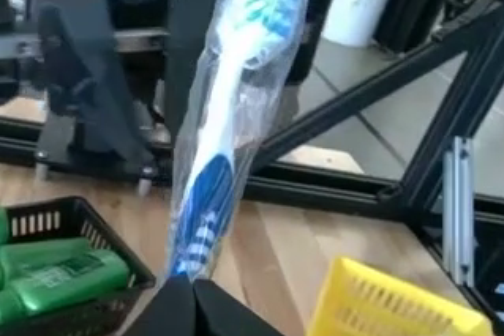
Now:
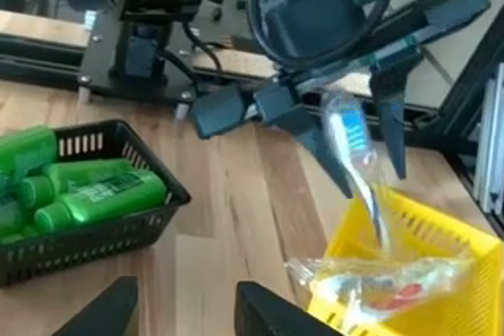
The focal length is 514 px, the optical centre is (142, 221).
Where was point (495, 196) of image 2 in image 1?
[465, 268]
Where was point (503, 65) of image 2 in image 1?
[458, 138]
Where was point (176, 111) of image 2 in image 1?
[138, 187]
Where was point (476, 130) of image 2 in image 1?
[438, 201]
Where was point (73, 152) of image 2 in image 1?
[27, 232]
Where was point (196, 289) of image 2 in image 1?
out of view
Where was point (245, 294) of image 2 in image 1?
on the gripper
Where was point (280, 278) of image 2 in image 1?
out of view
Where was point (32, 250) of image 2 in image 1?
out of view
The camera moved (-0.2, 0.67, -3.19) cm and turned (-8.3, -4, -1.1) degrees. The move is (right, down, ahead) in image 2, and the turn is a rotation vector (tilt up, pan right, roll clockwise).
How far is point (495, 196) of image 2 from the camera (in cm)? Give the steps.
Match in image 1: (465, 268)
Lens distortion: small
Without the rotation = (465, 268) rotated by (8.3, 4, 1.1) degrees = (516, 201)
Parallax in x = 516 − 495 = 21 px
Pixels from centre = 516 − 142 = 374 px
Depth = (focal length × move right − pixels from centre × move ahead) / parallax = (514 × (-0.2) − 374 × (-3.19)) / 21 = (-102.8 − (-1193.06)) / 21 = 1090.26 / 21 = 51.9 cm
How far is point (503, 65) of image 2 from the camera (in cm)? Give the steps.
Match in image 1: (458, 138)
Lens distortion: small
Without the rotation = (458, 138) rotated by (8.3, 4, 1.1) degrees = (525, 60)
Parallax in x = 525 − 503 = 22 px
Pixels from centre = 525 − 142 = 383 px
Depth = (focal length × move right − pixels from centre × move ahead) / parallax = (514 × (-0.2) − 383 × (-3.19)) / 22 = (-102.8 − (-1221.77)) / 22 = 1118.97 / 22 = 50.9 cm
